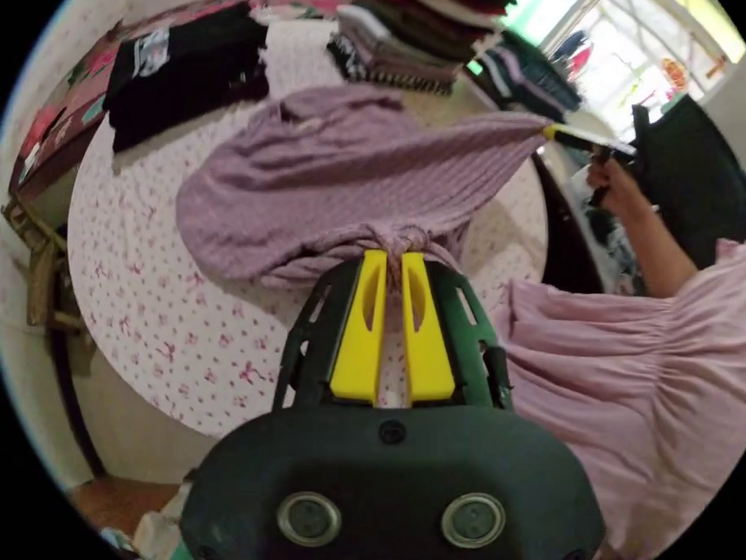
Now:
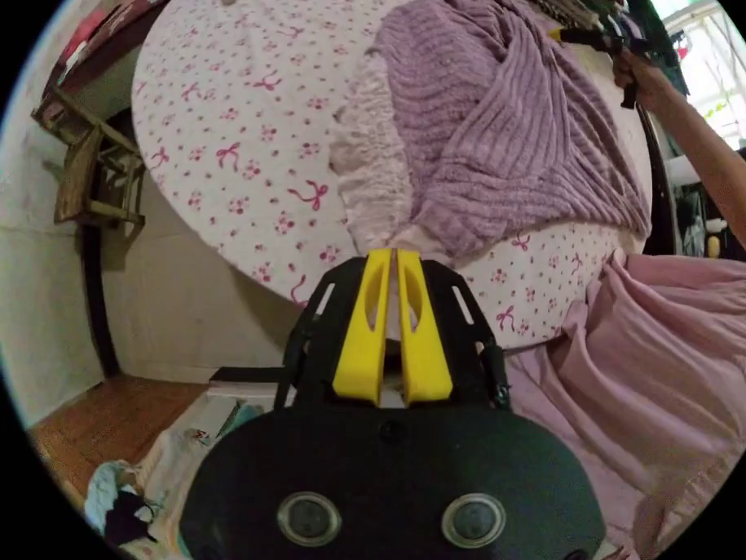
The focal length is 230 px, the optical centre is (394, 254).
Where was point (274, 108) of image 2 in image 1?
[141, 288]
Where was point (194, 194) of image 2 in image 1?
[113, 349]
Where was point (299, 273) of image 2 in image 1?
[171, 400]
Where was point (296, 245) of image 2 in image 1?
[166, 383]
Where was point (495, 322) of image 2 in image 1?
hidden
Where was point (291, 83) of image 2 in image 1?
[148, 266]
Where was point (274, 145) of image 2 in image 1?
[144, 317]
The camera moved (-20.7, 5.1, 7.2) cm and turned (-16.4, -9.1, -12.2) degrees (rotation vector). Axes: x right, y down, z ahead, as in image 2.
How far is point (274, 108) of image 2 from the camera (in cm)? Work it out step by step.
Same point in image 1: (141, 288)
Lens distortion: too large to triangulate
Depth ≈ 18.2 cm
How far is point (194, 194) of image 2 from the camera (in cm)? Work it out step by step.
Same point in image 1: (113, 349)
Lens distortion: too large to triangulate
Depth ≈ 16.3 cm
